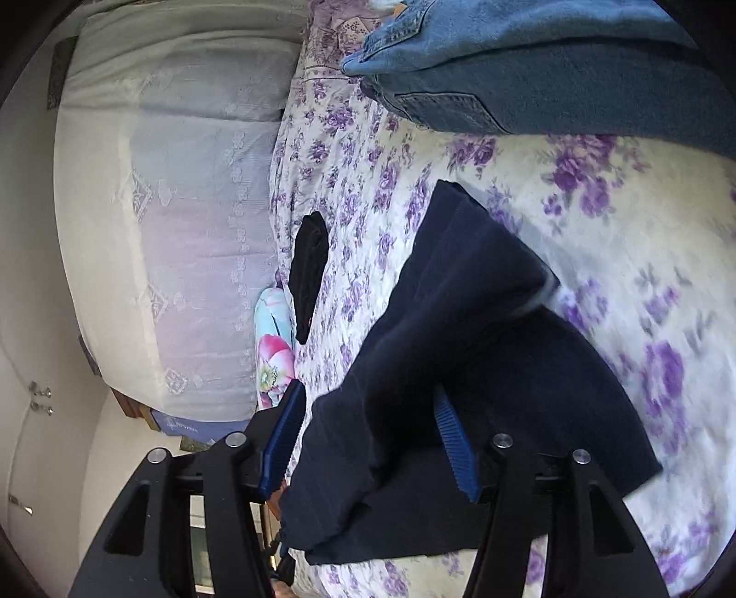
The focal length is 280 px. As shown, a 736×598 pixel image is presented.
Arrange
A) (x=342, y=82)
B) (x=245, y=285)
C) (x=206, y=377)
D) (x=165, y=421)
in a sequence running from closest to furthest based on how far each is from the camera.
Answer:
(x=342, y=82)
(x=245, y=285)
(x=206, y=377)
(x=165, y=421)

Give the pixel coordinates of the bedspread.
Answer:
(621, 230)

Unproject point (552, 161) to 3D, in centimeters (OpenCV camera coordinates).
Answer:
(8.3, -6.9, 9.6)

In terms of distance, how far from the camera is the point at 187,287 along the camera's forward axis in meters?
0.91

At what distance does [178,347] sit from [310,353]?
0.82 metres

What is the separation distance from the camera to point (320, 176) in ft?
2.12

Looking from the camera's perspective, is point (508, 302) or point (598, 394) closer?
point (598, 394)

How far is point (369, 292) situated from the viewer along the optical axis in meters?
0.33

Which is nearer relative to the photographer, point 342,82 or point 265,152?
point 342,82

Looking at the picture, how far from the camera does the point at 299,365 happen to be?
757 mm

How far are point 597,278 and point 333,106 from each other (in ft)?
2.07

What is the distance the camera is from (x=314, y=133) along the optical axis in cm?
55.0

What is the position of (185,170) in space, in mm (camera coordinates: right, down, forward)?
(-556, -429, 638)

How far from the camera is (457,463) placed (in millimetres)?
78

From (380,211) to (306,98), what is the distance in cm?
47.6

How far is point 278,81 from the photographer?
0.54 metres

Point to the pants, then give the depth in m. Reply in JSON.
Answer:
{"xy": [482, 344], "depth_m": 0.112}

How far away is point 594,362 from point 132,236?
1.18 metres

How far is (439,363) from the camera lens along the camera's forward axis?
11.3 cm
